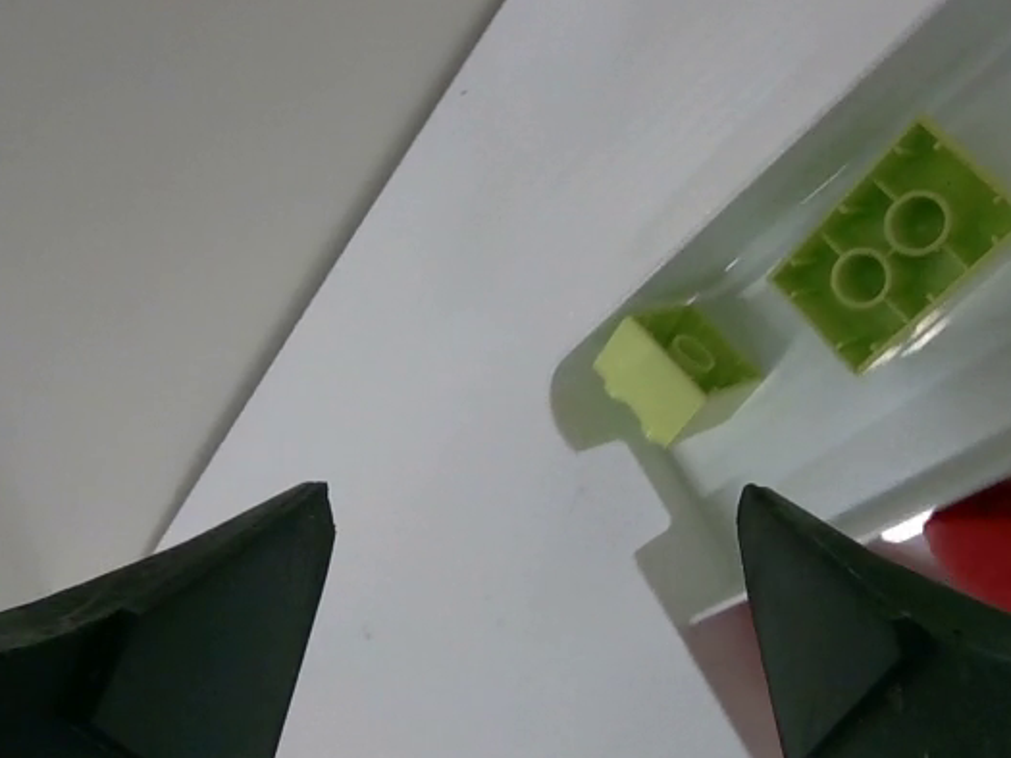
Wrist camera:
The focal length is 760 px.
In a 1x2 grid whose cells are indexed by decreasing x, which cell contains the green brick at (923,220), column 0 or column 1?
column 0
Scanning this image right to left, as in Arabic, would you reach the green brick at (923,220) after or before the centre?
before
